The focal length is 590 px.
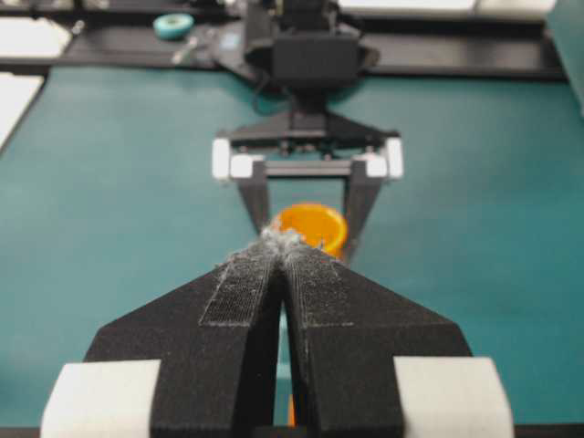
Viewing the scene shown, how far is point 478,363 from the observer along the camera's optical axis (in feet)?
0.269

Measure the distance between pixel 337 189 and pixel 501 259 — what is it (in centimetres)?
14.5

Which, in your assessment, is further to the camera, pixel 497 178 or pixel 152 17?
pixel 152 17

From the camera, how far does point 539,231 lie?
0.455 metres

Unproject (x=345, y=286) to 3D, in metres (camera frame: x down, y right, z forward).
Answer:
(0.012, 0.011, 0.116)

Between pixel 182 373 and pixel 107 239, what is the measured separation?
0.377 meters

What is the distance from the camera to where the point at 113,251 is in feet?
1.410

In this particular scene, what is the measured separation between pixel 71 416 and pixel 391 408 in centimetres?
4.2

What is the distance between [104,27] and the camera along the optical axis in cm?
70.1

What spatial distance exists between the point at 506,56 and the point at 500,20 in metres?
0.065

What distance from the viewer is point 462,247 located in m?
0.438

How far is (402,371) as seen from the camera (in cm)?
8.1

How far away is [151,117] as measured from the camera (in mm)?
571

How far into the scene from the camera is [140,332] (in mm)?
94

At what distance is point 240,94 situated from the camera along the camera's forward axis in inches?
23.99

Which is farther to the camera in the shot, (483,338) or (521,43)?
(521,43)

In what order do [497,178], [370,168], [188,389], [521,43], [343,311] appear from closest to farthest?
[188,389]
[343,311]
[370,168]
[497,178]
[521,43]

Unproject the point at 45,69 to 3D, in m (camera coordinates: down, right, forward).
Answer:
(-0.169, -0.260, 0.634)

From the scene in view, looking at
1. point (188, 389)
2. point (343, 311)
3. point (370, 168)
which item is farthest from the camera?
point (370, 168)

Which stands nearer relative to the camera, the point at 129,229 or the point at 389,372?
the point at 389,372

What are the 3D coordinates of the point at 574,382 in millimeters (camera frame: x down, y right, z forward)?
(92, 169, 351)

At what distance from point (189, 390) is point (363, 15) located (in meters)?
0.685

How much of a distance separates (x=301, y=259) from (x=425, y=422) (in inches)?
2.50
